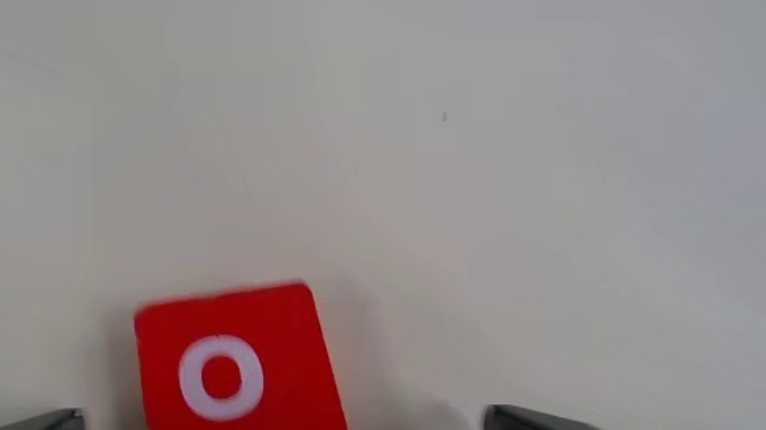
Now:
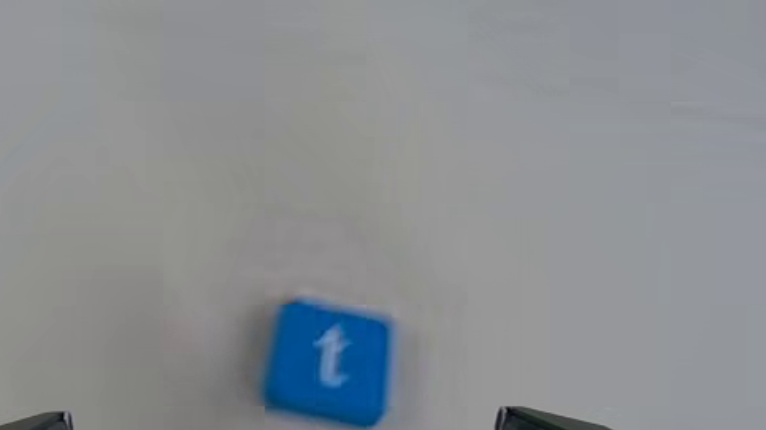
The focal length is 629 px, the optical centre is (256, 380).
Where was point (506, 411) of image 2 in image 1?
on the gripper
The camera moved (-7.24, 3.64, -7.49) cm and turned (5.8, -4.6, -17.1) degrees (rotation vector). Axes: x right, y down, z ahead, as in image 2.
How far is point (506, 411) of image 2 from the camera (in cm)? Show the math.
Same point in image 1: it moves with the camera, so can't triangulate
Estimated depth ≈ 10.3 cm
